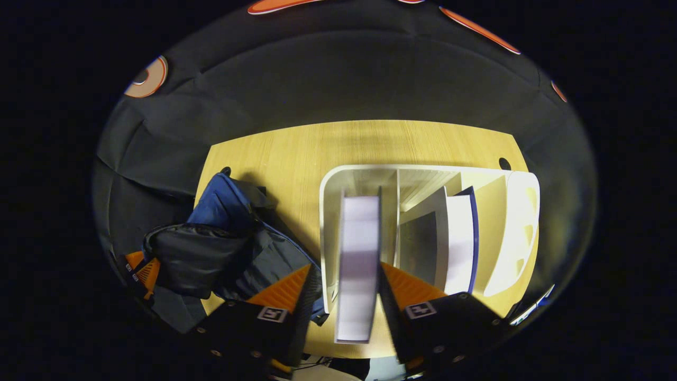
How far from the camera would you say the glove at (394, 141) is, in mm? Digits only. not in frame
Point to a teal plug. teal plug not found
